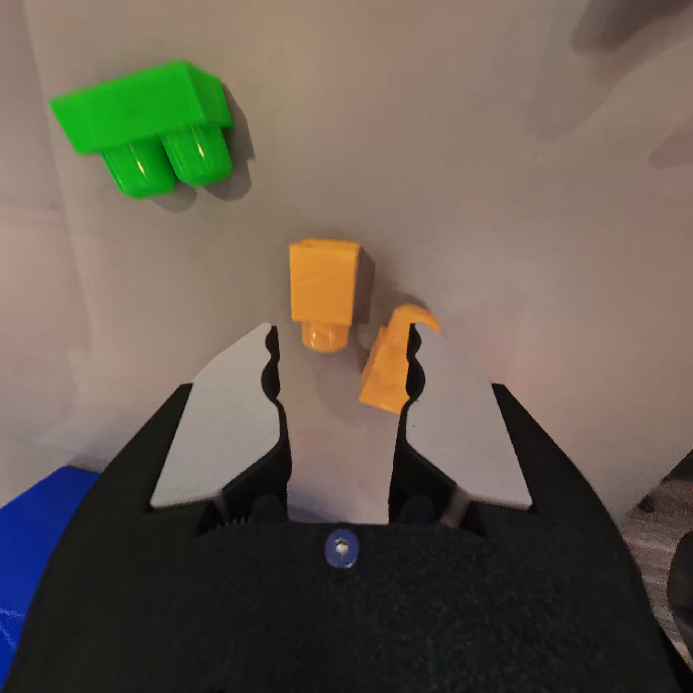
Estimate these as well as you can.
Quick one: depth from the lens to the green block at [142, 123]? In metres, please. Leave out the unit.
0.120

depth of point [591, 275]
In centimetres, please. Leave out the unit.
15.5

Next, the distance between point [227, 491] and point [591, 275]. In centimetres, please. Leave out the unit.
19.4

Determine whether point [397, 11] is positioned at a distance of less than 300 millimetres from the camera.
Yes.

